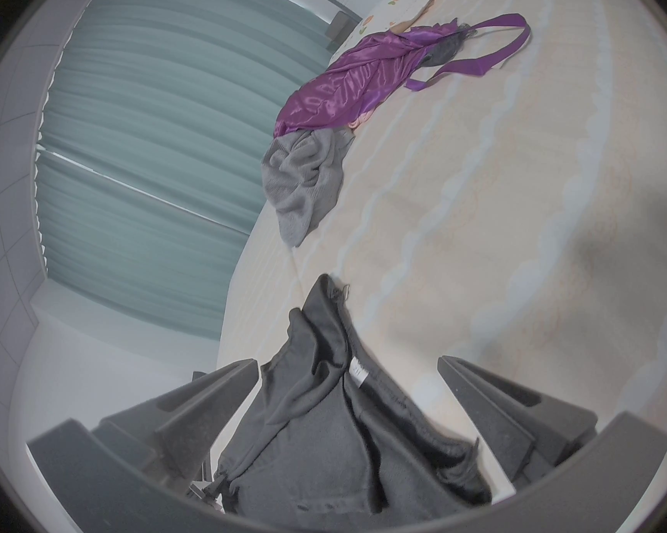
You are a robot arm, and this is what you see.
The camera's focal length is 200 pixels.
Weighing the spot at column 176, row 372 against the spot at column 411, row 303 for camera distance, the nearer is the spot at column 411, row 303.
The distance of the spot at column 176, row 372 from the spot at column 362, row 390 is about 106.6 in.
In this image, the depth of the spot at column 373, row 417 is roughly 4.4 in.
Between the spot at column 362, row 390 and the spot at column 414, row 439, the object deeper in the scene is the spot at column 362, row 390.
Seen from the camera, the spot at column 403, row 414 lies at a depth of 4.1 in.
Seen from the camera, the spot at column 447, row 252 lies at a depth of 4.6 in.
